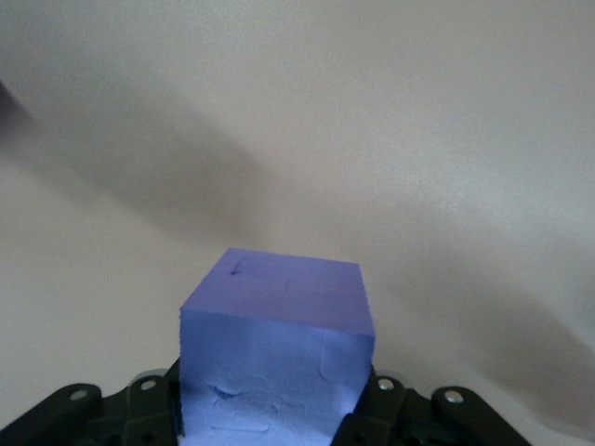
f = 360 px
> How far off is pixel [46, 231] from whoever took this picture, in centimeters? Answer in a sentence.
From the viewpoint of this photo, pixel [46, 231] is 26.9 centimeters away.
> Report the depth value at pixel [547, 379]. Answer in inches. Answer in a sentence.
The estimated depth of pixel [547, 379] from the camera is 12.6 inches.
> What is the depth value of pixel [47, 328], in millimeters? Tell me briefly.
In camera coordinates, pixel [47, 328] has a depth of 296 millimeters.
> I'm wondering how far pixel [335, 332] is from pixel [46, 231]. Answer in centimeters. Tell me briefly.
The distance separating pixel [46, 231] and pixel [335, 332] is roughly 26.1 centimeters.
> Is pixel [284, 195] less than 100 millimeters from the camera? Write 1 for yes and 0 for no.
0
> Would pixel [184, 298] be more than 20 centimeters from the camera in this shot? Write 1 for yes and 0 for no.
1
